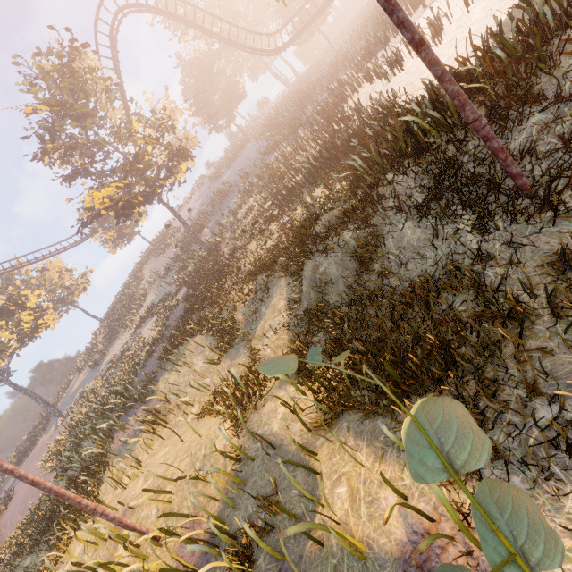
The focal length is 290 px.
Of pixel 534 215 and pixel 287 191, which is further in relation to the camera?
pixel 287 191

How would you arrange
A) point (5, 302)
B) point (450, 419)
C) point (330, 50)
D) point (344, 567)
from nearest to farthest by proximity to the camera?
1. point (450, 419)
2. point (344, 567)
3. point (5, 302)
4. point (330, 50)

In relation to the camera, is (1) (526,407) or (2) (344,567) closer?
(1) (526,407)

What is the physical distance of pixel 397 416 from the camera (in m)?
3.69

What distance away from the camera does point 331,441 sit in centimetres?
475

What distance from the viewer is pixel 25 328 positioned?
30156 mm

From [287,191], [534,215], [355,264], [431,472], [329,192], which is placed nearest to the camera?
[431,472]

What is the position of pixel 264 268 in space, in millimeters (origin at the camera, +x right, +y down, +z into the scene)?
(-867, -720, 11812)

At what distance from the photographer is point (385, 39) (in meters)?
20.1

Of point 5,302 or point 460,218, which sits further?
point 5,302

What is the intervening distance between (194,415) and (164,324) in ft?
37.6

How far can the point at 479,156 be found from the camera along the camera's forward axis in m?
5.20

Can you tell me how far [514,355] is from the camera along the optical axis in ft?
11.0

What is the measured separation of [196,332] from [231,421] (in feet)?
27.2

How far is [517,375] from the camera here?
3.21m

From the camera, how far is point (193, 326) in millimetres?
14195

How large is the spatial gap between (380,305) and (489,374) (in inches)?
112

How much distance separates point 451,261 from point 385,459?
3684 mm

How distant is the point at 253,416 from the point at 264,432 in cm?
72

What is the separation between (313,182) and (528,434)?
14589mm

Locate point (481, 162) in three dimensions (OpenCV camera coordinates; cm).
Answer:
(360, -228, 527)

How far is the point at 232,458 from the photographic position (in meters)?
5.99

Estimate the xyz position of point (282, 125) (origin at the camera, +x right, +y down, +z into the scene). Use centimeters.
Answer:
(-34, -1728, 3081)
